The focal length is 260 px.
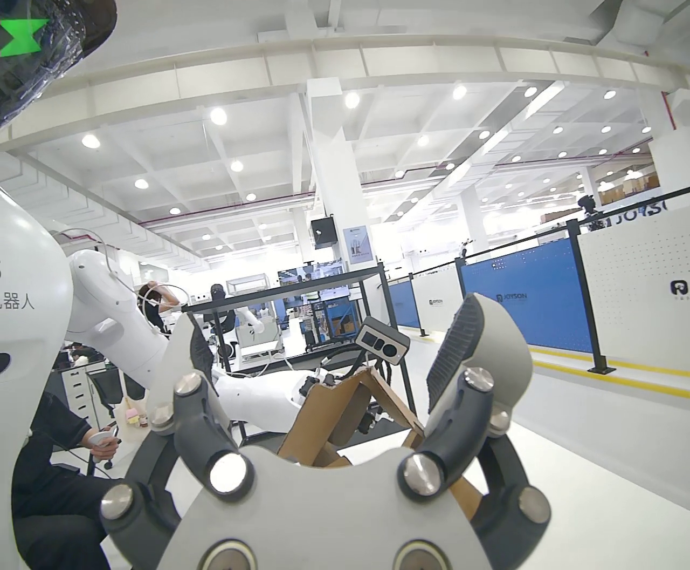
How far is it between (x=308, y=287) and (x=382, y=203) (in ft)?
19.249

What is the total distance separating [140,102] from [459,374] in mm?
4390

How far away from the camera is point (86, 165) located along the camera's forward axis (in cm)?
379.3

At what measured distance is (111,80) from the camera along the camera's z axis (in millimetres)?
2959

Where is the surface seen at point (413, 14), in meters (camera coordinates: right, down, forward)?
(1.018, -3.502, 3.098)

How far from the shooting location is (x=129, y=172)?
13.661ft

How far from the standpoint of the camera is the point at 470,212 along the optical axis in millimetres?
6161

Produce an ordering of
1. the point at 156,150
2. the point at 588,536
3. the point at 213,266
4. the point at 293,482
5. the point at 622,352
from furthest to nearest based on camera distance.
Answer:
the point at 213,266, the point at 156,150, the point at 622,352, the point at 588,536, the point at 293,482

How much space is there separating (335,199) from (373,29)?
90.93 inches

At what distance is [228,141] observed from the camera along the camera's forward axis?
161.23 inches

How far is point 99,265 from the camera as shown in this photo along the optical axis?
1.251 feet

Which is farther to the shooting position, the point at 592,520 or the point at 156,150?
the point at 156,150

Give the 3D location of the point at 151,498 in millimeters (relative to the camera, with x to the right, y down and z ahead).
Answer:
(-46, 53, 64)

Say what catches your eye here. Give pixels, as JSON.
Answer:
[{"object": "carton", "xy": [345, 415]}]

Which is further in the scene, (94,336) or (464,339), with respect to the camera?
(94,336)

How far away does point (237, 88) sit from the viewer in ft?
10.332

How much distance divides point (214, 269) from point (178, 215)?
4.522ft

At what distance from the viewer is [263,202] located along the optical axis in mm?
5700
